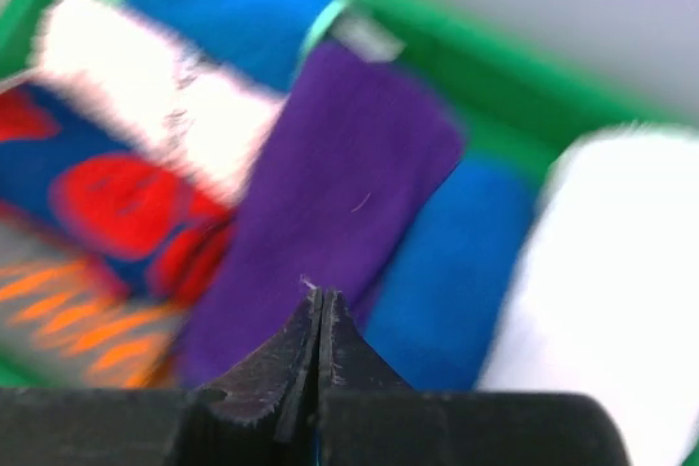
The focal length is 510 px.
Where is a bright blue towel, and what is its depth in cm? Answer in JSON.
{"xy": [448, 269], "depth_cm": 21.6}
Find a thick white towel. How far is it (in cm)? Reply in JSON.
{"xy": [615, 269], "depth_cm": 19.9}
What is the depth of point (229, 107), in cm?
23.2
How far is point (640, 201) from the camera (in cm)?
20.4
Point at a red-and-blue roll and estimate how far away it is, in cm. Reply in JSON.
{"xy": [101, 192], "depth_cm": 22.0}
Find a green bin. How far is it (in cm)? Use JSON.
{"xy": [487, 76], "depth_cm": 24.2}
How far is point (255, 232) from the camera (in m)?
0.213
